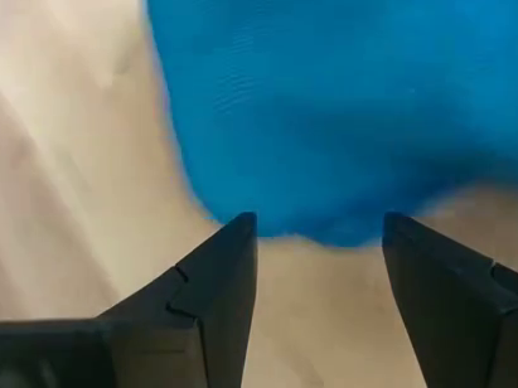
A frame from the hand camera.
tool tip to the blue towel near 398,66, distance please
0.057 m
